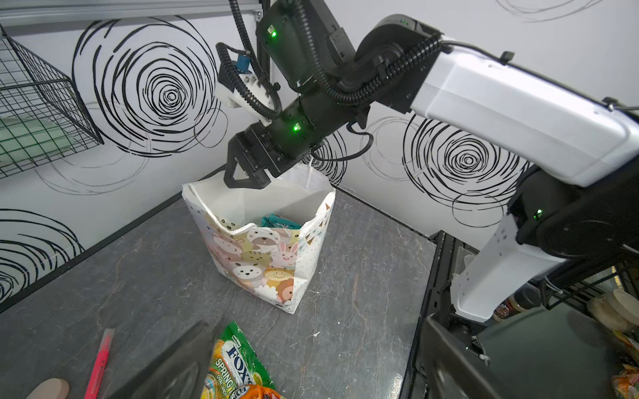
Between pixel (x=151, y=238) and pixel (x=144, y=326), the one lying at greater depth is pixel (x=151, y=238).
Looking through the camera, pixel (x=502, y=225) is about 32.0 centimeters away.
Looking at pixel (x=562, y=24) and pixel (x=105, y=147), what sits nearer the lens is pixel (x=562, y=24).
